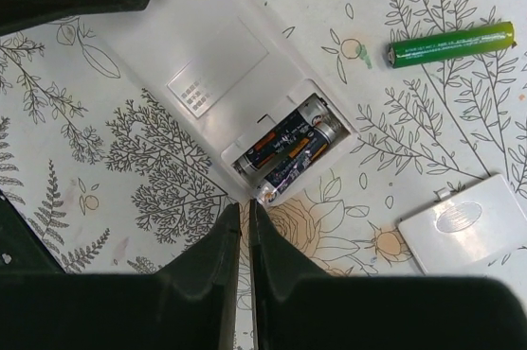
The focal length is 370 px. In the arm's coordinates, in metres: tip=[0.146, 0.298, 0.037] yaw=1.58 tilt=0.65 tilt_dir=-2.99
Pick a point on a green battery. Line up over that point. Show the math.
Green battery: pixel (486, 39)
Going straight down, the gripper lands at: (247, 202)
Error right in the picture: about 0.090 m
Error up in the picture: about 0.066 m
Picture right, in the arm's axes = (cos(yaw), sin(yaw)) = (cos(1.58), sin(1.58)) = (-0.009, 1.000)
Picture up, in the arm's axes = (-sin(yaw), cos(yaw)) = (-1.000, -0.009)
Move = error right * picture right + error up * picture up = 0.090 * (-0.009, 1.000) + 0.066 * (-1.000, -0.009) = (-0.067, 0.089) m
Goal = tip + move = (0.146, 0.298) + (-0.067, 0.089) = (0.079, 0.387) m
Distance to move = sqrt((-0.067)^2 + 0.089^2) = 0.111 m
Lined up to begin with (within 0.02 m)? 0.111 >= 0.02, so no
